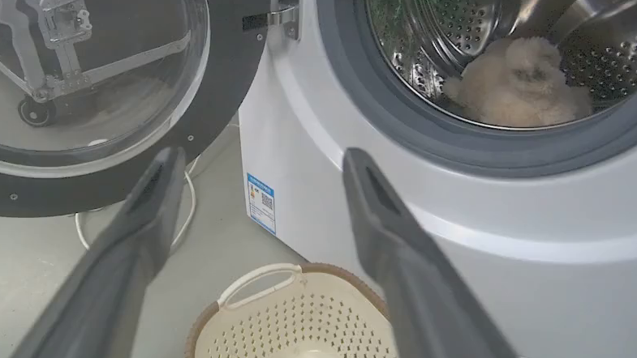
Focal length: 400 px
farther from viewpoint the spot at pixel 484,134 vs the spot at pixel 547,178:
spot at pixel 484,134
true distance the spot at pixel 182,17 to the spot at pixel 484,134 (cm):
34
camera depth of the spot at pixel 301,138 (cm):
56
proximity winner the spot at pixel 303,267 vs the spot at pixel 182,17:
spot at pixel 182,17
